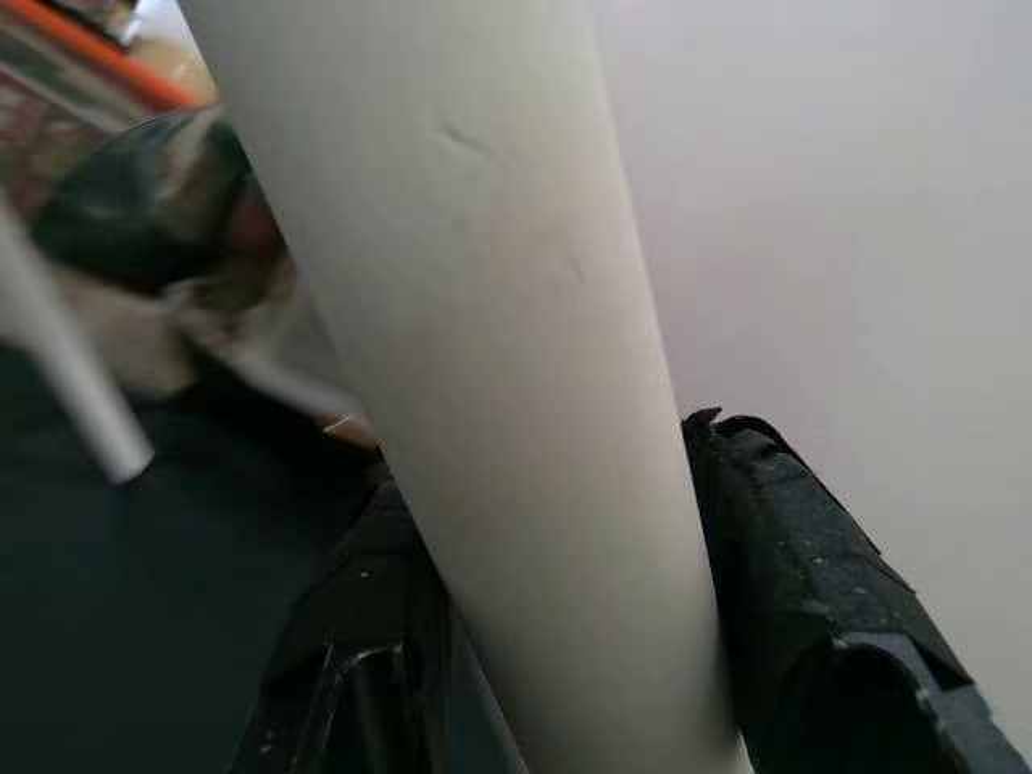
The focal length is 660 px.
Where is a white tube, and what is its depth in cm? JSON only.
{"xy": [431, 144], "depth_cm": 5.3}
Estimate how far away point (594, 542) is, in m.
0.060
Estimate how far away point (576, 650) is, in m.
0.065
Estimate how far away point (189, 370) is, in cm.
76.5
